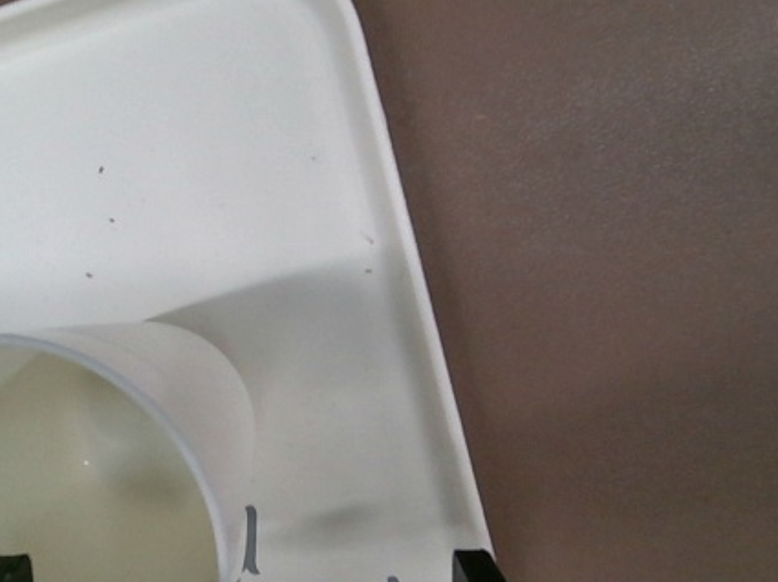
To get the cup at pixel 88,451 centred in the shot as soon as possible, should the camera turn right or left?
Options: left | right
=> left
Swiping the cup at pixel 88,451 away from the gripper: right or left, from the camera's view?
Options: left | right
=> left
If someone blew on the tray at pixel 149,140 from the side facing away from the middle of the photo, which way would it drift in the image, right or left?
Options: right | left
=> right
